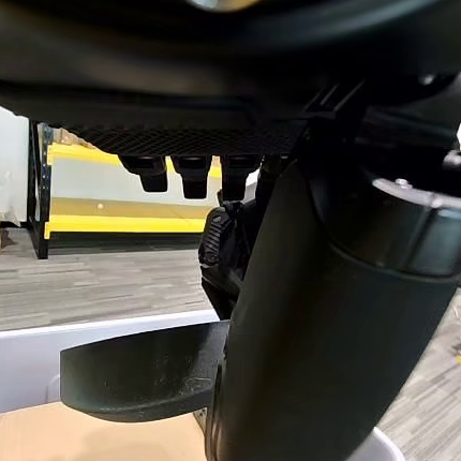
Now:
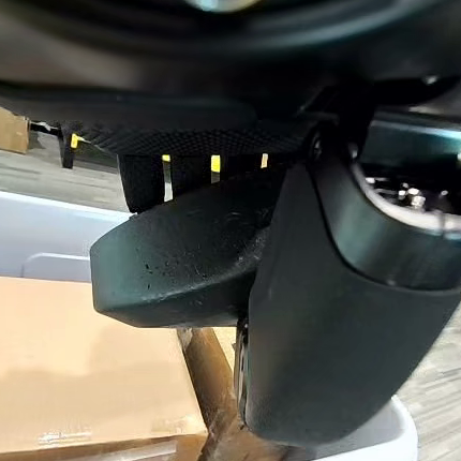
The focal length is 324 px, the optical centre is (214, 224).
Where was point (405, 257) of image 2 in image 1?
on the gripper
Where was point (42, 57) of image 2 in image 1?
on the gripper
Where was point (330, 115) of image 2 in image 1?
on the gripper
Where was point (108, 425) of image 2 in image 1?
out of view
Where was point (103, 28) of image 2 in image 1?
on the gripper
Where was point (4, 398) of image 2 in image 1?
out of view
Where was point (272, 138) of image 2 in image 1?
on the gripper
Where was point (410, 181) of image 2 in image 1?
on the gripper
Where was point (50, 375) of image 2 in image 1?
out of view
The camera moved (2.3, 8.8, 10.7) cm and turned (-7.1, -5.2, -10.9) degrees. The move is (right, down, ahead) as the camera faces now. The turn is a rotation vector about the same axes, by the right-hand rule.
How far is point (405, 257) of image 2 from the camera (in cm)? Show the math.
Same point in image 1: it moves with the camera, so can't triangulate
Estimated depth ≈ 5.7 cm
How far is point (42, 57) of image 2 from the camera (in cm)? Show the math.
Same point in image 1: it moves with the camera, so can't triangulate
Estimated depth ≈ 4.8 cm
